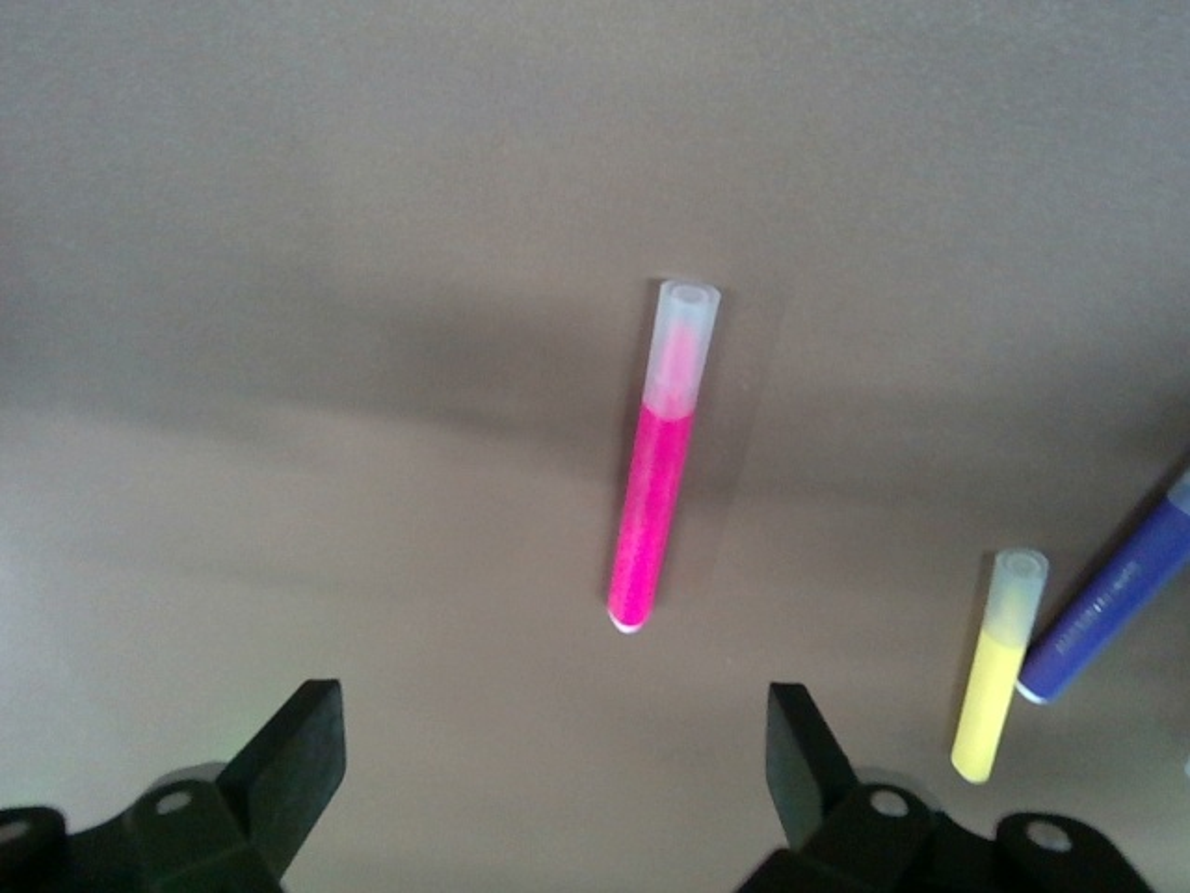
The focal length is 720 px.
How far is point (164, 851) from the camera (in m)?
0.095
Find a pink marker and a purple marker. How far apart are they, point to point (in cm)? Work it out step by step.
Pink marker: pixel (657, 493), depth ≈ 22.3 cm
Purple marker: pixel (1110, 611), depth ≈ 23.7 cm
Difference across the image ≈ 15.7 cm
Depth difference = 23.7 - 22.3 = 1.4 cm
Distance = √(difference across the image² + depth difference²) = √(15.7² + 1.4²) = 15.8 cm
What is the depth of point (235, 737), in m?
0.357
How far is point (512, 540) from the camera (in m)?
0.253
